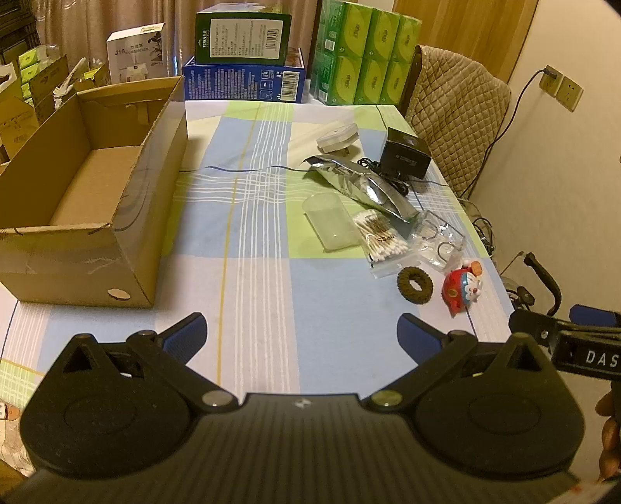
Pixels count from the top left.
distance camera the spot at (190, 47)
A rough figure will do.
Approx. 49 inches
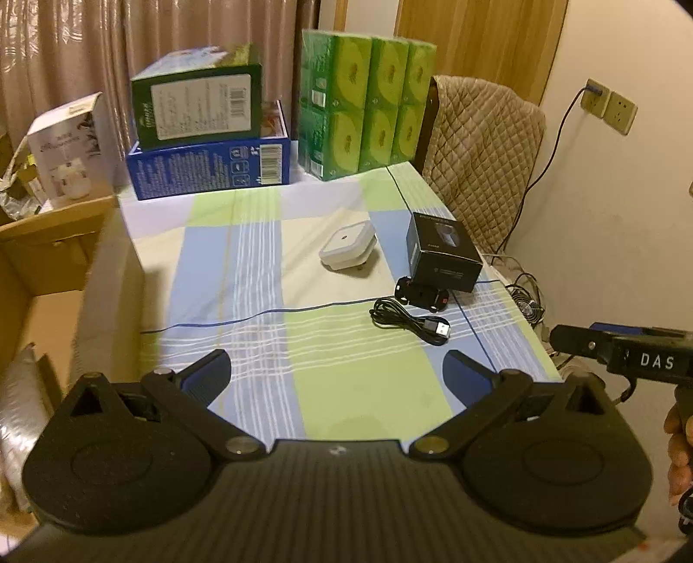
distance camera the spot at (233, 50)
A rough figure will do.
Approx. 18 inches
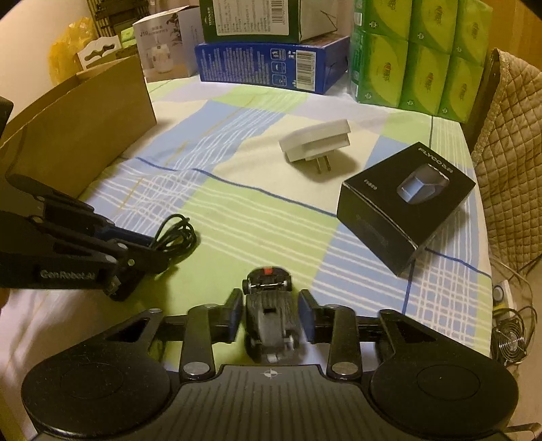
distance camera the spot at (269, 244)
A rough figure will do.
Approx. 8 inches
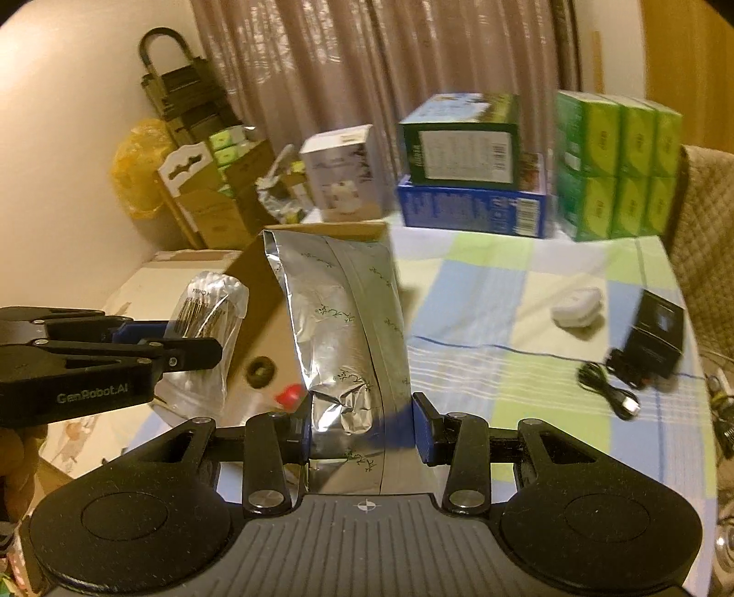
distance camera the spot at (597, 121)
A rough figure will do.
Approx. 15 inches
